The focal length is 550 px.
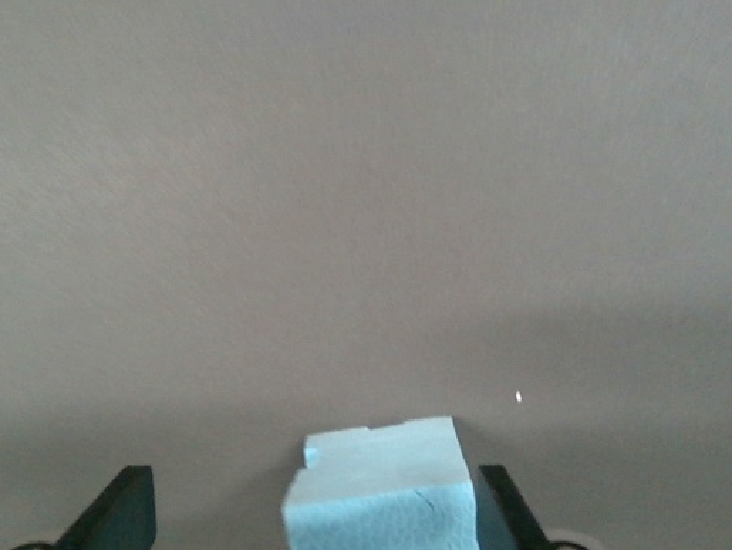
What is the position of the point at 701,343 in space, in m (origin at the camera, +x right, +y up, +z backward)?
(0.130, -0.027, -0.218)

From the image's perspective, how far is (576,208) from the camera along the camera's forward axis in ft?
0.70

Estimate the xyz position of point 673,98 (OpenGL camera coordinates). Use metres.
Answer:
(0.115, 0.066, -0.212)

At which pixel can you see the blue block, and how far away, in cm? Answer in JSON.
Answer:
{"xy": [384, 530], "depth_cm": 16.1}

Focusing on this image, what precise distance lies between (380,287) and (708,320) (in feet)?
0.42

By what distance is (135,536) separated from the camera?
0.443 feet

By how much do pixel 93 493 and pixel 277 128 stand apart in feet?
0.55

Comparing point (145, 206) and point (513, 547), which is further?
point (145, 206)

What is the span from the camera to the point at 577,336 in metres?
0.22

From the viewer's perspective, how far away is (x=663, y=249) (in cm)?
21.6

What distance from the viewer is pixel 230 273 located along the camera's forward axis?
214 mm

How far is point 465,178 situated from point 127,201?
0.433ft

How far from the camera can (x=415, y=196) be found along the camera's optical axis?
0.700 feet

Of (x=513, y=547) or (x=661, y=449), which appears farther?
(x=661, y=449)

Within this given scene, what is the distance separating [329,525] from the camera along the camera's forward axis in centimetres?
16.2

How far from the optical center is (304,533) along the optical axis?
0.535 feet

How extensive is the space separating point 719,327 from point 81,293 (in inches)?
9.90
